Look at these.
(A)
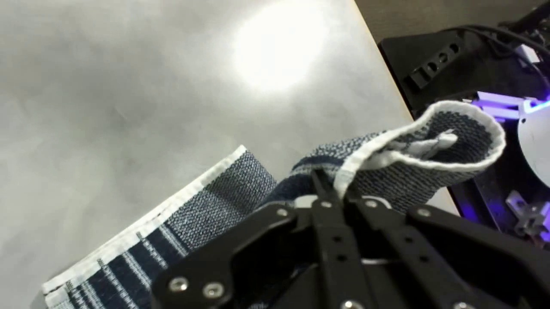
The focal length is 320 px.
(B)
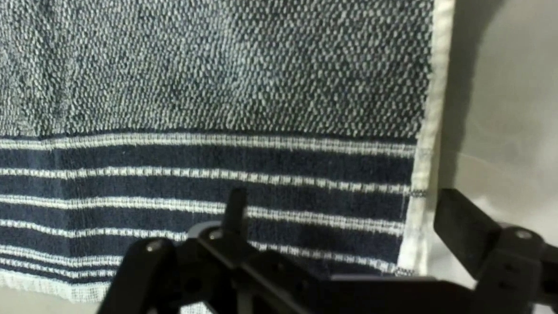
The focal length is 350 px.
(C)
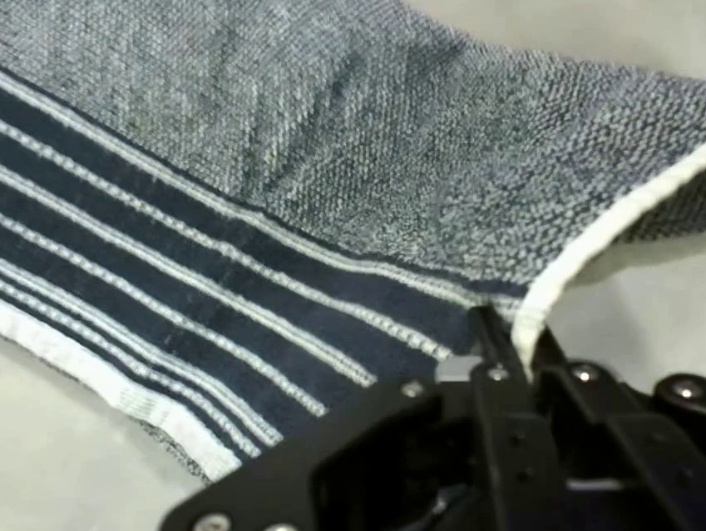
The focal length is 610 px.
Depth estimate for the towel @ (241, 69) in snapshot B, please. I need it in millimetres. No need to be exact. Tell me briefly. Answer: Looks like 174 mm.
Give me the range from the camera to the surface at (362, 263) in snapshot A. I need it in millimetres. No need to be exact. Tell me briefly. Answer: Looks like 87 mm.
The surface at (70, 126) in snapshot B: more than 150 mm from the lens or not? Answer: Yes.
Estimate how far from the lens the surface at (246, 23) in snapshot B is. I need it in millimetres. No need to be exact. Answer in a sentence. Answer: The camera is 167 mm from the surface at (246, 23) in snapshot B.
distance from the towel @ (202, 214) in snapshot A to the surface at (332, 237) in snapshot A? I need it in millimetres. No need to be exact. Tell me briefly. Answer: Roughly 246 mm in a straight line.
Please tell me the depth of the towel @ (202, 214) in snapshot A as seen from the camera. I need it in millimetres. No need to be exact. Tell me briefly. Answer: 323 mm.
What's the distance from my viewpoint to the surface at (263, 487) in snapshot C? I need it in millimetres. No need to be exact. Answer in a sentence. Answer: It's 93 mm away.
